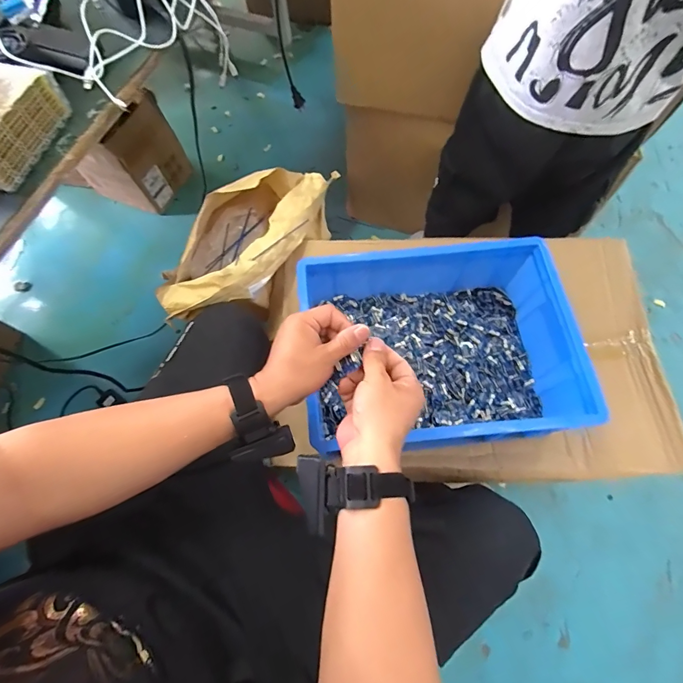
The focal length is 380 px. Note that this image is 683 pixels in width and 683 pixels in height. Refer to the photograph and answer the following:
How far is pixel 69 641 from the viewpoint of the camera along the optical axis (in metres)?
0.268

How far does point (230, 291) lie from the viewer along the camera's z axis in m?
0.648

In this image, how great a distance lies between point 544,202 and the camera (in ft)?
2.506

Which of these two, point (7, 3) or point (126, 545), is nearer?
point (126, 545)

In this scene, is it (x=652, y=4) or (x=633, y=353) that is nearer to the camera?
(x=652, y=4)

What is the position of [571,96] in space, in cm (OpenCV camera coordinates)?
(32.4, -34.6, 54.2)

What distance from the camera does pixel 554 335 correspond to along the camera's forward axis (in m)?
0.599

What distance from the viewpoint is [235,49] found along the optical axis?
5.061 ft

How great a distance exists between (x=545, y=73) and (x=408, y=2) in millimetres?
399

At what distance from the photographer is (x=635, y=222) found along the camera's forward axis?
125.7 cm

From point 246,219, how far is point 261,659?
681 mm

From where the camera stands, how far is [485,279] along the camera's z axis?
2.304 feet

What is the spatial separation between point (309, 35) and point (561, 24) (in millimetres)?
1488

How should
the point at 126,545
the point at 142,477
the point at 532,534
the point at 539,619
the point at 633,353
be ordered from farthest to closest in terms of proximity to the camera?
the point at 539,619, the point at 633,353, the point at 532,534, the point at 126,545, the point at 142,477

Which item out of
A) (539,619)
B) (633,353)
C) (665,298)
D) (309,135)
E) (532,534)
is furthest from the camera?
(309,135)

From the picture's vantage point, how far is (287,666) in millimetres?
363

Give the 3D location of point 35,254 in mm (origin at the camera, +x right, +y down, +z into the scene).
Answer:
(-1057, -299, 1325)

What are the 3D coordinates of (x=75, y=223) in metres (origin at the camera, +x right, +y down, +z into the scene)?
(-0.935, -0.414, 1.349)

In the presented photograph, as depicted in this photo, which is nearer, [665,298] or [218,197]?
[218,197]

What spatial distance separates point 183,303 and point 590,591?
1132 mm

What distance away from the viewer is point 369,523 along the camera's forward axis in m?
0.327

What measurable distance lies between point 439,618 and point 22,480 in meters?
0.454

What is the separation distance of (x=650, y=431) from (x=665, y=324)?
74.6 centimetres
